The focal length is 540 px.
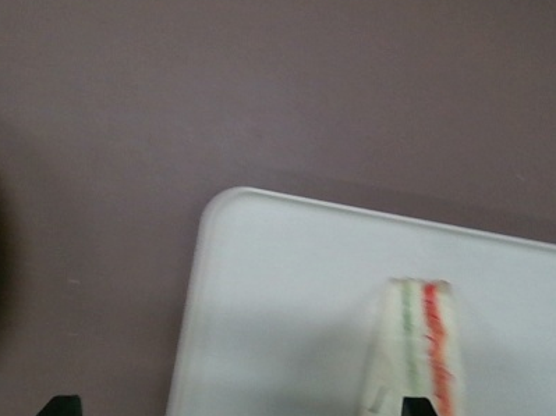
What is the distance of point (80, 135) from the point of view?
434mm

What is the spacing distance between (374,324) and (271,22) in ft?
0.832

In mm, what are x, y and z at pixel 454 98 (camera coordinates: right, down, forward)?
(141, -87, 431)

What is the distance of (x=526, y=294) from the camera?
1.382ft

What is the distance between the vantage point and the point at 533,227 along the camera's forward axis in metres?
0.426

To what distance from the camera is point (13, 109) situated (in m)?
0.435

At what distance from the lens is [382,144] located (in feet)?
1.414

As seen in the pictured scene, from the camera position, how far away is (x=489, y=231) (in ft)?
1.399

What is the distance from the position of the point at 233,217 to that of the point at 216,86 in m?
0.105

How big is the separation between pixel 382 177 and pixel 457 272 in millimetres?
96

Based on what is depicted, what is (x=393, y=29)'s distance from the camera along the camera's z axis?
0.433 meters

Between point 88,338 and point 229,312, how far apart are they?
11.5 cm

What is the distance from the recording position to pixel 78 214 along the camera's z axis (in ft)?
1.417

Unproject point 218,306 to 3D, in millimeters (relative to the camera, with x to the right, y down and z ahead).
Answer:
(-47, 78, 426)

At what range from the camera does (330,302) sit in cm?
42.5

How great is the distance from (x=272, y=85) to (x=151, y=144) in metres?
0.107

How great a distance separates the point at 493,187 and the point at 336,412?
21.9cm

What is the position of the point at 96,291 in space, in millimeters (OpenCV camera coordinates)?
(-144, 67, 430)
